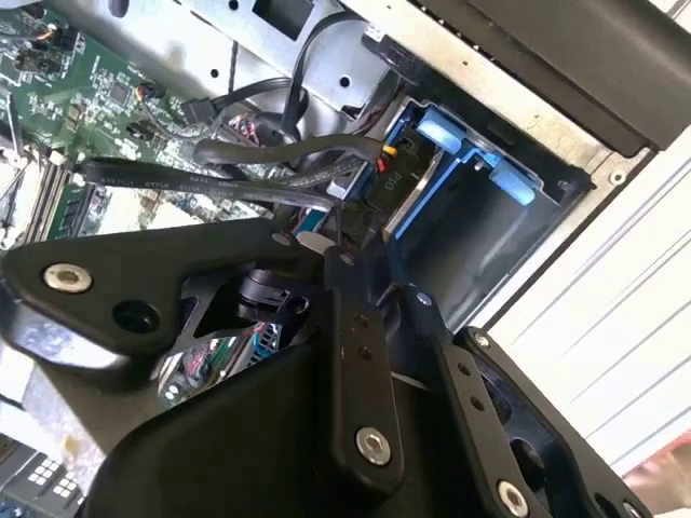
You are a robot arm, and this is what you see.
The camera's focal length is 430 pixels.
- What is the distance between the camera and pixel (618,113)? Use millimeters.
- 127mm
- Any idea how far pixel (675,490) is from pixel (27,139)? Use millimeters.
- 779mm
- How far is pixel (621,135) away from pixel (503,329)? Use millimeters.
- 242mm
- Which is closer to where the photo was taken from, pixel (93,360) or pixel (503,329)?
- pixel (93,360)
